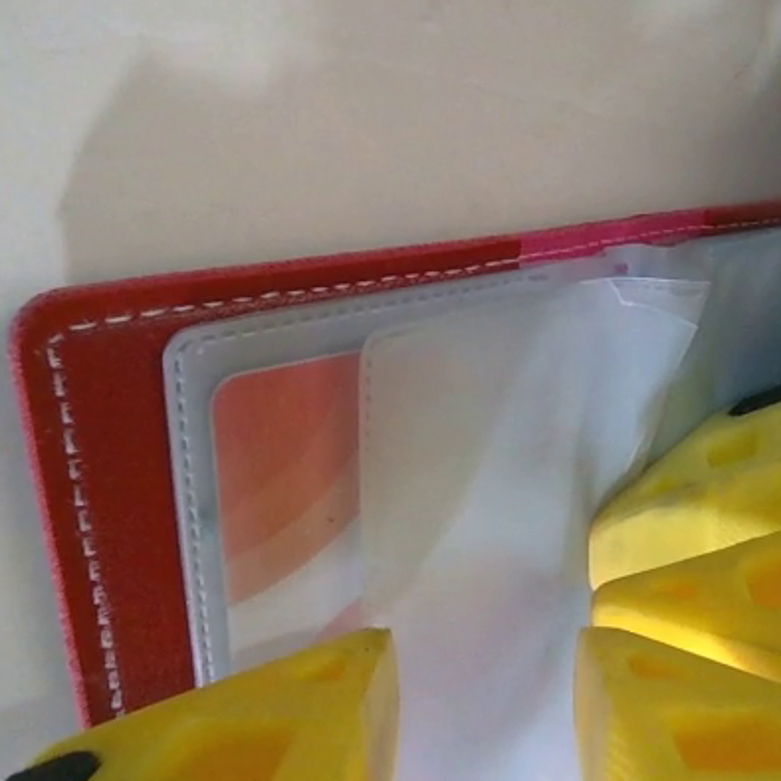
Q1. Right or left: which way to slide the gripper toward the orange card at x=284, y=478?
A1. left

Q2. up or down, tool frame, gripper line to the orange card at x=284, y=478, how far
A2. up by 0.9 inches

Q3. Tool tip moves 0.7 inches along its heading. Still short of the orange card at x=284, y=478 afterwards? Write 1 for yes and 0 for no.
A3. 0

